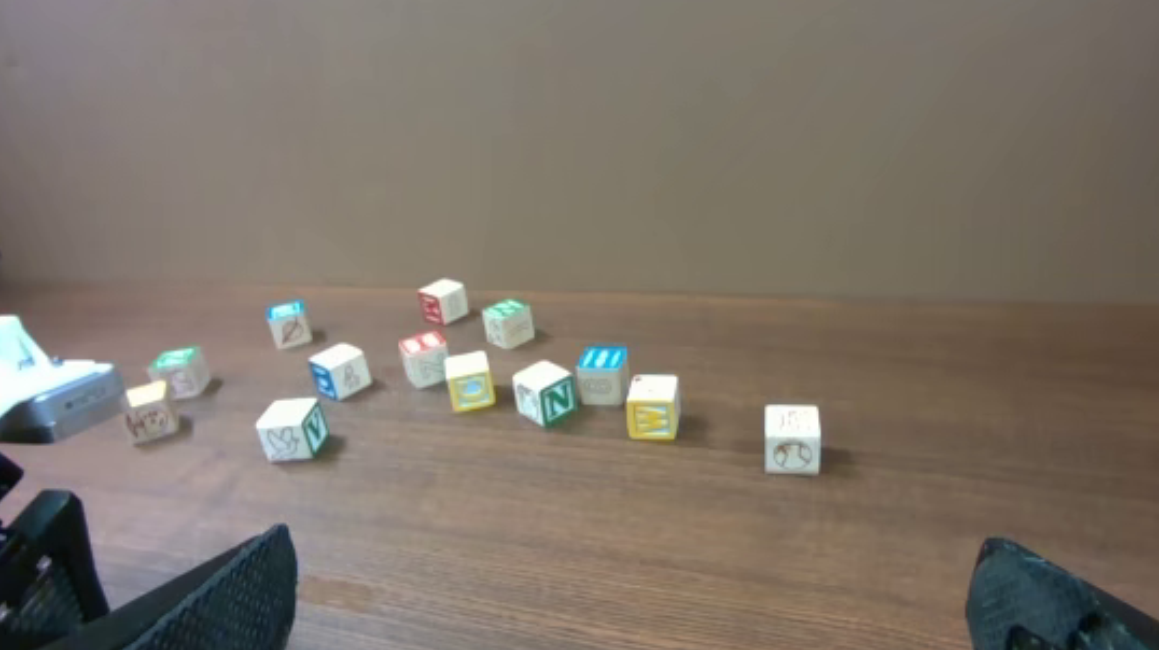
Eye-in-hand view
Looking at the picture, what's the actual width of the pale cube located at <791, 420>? Around 3.0 cm, I'd say.
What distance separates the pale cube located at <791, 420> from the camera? I'd estimate 39.8 cm.
